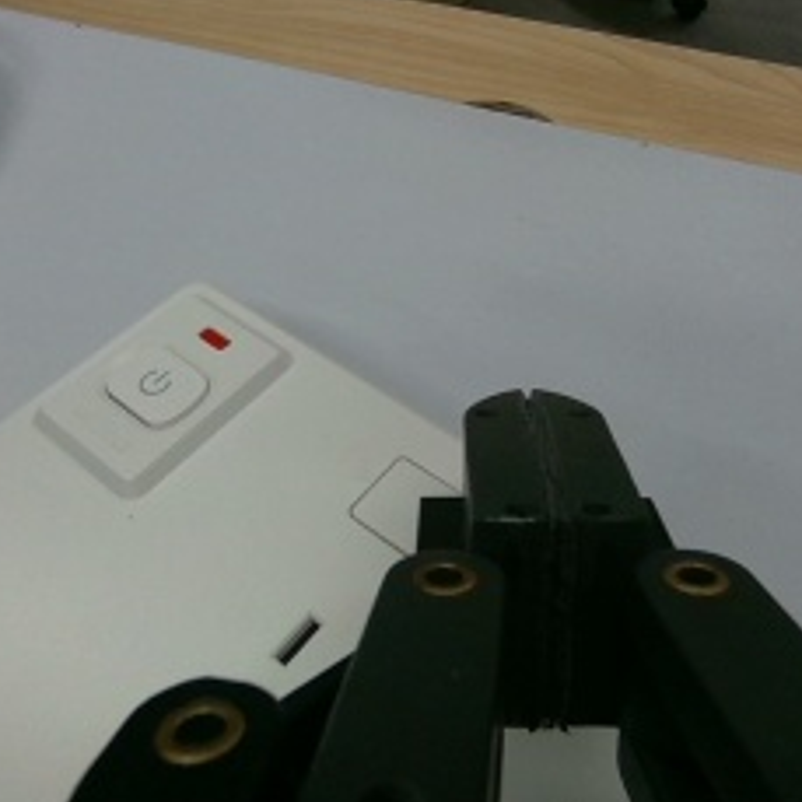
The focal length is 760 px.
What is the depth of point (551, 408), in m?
0.11
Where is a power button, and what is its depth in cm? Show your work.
Position in the image: (155, 383)
Edge pixels: (133, 415), (175, 359)
Size in the image = √((175 - 133)² + (415 - 359)²) = 70 px
Actual size ≈ 1.2 cm
Distance from the camera = focal length × actual size / size in the image = 760 × 1.2 / 70 = 13.0 cm
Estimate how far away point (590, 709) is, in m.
0.08
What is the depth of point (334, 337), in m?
0.17
